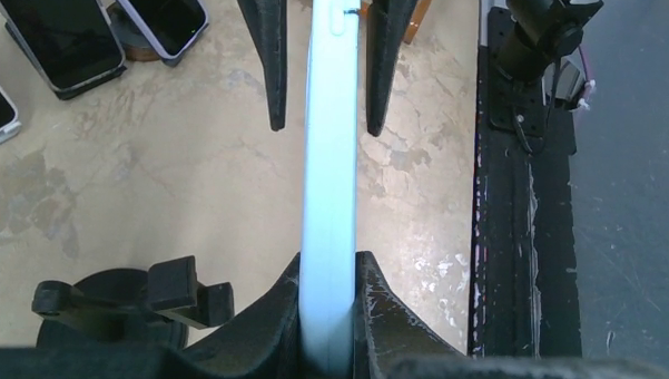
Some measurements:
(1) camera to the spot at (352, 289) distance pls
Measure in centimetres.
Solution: I'd estimate 10.1 centimetres.
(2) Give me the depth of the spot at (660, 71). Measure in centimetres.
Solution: Maybe 64.1 centimetres.
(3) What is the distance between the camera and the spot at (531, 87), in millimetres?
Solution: That's 583 millimetres.
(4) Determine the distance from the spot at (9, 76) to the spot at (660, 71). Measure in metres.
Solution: ~0.803 metres
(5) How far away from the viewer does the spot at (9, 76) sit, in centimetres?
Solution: The spot at (9, 76) sits about 49.6 centimetres away.
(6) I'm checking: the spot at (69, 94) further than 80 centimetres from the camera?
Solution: No
